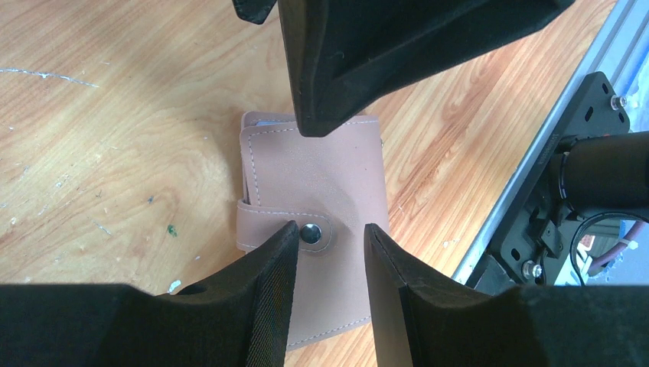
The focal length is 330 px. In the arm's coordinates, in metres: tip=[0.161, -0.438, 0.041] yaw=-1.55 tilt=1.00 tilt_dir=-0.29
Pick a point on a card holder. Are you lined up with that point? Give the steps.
Card holder: pixel (321, 176)
Going straight down, the gripper lands at: (319, 226)
Offset right in the picture ≈ -0.001 m
Offset up in the picture ≈ 0.024 m
Picture right, in the arm's axes = (cos(yaw), sin(yaw)) = (cos(-1.55), sin(-1.55)) = (0.021, -1.000)
Picture up, in the arm's axes = (-sin(yaw), cos(yaw)) = (1.000, 0.021)
Move = offset right × picture right + offset up × picture up = -0.001 × (0.021, -1.000) + 0.024 × (1.000, 0.021) = (0.024, 0.002) m
New position = tip + move = (0.161, -0.438) + (0.024, 0.002) = (0.185, -0.436) m
Distance to move = √(0.024² + 0.002²) = 0.024 m
Lined up (within 0.02 m)? 0.024 ≥ 0.02, so no
